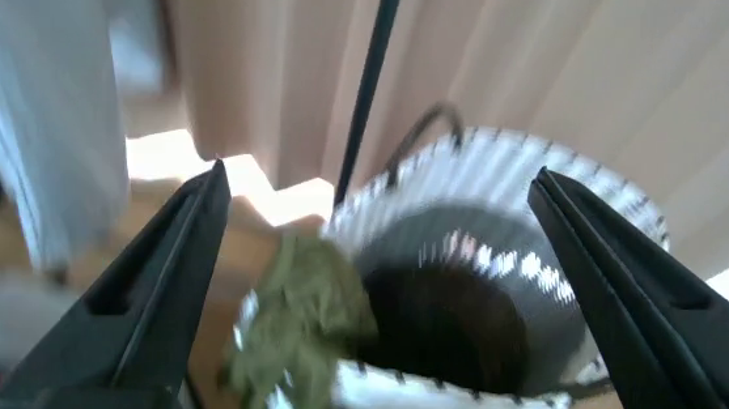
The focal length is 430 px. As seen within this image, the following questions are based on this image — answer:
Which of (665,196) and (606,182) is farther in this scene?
(665,196)

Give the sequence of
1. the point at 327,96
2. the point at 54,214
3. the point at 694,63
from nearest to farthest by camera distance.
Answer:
1. the point at 54,214
2. the point at 694,63
3. the point at 327,96

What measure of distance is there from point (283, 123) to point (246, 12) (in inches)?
8.82

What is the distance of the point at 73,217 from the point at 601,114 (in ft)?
2.728

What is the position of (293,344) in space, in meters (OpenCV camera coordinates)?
(-0.064, 0.126, 0.383)

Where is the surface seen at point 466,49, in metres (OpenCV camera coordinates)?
(0.164, -0.252, 0.689)

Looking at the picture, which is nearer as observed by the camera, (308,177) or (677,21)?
(677,21)

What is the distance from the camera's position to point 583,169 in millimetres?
635

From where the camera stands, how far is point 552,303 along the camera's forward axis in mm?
733

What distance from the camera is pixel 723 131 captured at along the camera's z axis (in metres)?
0.717

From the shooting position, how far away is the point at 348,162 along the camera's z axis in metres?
0.674

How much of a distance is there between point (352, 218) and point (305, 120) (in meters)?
0.428

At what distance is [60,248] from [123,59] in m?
0.371

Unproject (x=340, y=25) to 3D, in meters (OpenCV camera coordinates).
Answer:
(-0.040, -0.298, 0.703)

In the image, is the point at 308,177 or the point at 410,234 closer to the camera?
the point at 410,234

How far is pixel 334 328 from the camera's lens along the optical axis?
0.396 metres

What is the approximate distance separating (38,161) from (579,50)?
75.5cm

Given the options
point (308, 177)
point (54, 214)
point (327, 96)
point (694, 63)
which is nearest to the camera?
point (54, 214)

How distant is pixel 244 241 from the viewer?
0.911m

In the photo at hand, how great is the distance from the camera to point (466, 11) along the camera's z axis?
646mm

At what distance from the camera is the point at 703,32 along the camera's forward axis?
615 mm

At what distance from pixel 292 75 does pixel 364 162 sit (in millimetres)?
244

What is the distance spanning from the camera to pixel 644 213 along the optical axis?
615mm
